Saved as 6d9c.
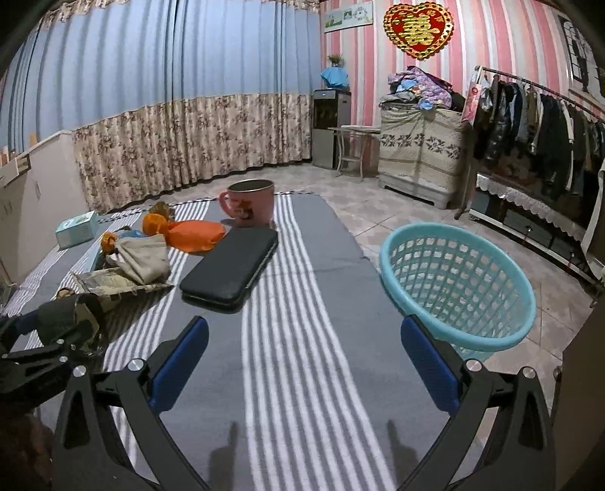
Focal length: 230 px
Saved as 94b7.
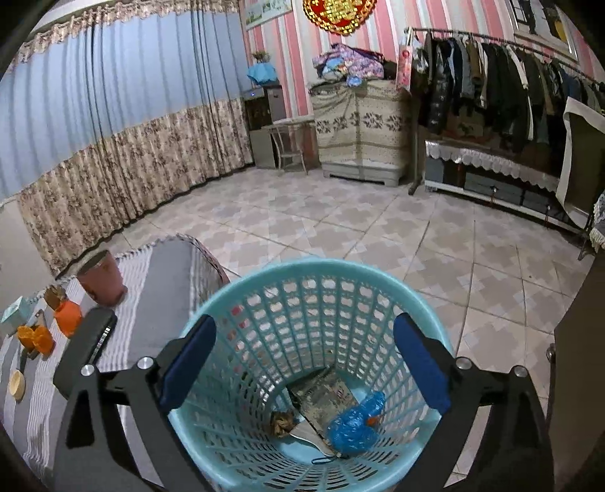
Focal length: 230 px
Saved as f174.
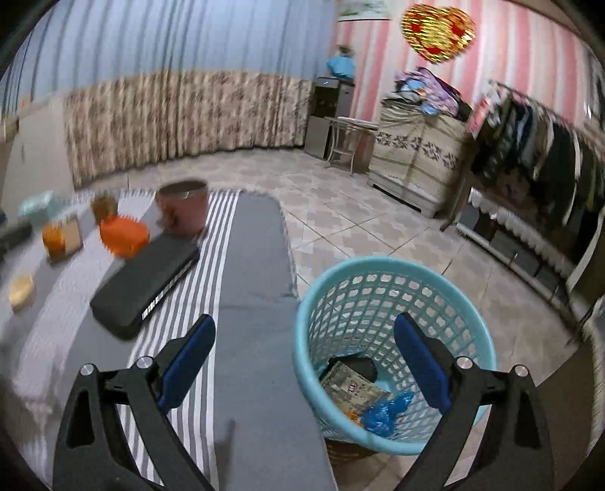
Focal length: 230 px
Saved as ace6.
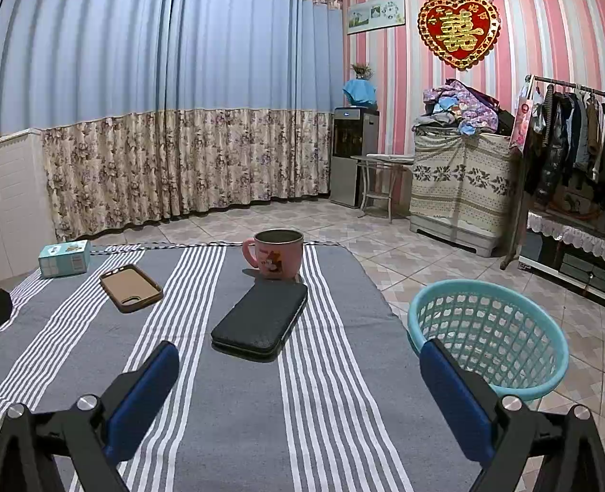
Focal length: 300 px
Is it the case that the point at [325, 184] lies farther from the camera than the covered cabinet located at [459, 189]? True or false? True.
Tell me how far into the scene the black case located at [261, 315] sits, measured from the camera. Estimated at 0.36 meters.
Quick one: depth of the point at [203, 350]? 0.31 meters.
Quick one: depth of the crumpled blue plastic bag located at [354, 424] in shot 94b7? I'd say 0.23 meters.
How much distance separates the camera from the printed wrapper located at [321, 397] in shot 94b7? It's 0.28 meters away.
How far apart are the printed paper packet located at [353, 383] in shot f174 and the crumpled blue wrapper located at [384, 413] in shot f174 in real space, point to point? That's roughly 0.07 meters.
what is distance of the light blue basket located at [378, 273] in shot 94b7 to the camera The light blue basket located at [378, 273] in shot 94b7 sits about 0.24 meters away.
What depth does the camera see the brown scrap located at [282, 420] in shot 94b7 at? It's about 0.29 meters away.
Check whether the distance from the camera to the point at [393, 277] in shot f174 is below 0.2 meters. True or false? False.
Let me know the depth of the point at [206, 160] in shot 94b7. That's 2.44 meters.
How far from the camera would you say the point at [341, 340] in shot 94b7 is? 0.32 meters or so.
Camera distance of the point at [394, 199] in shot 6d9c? About 1.91 meters from the camera.
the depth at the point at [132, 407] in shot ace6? Close to 0.07 meters.
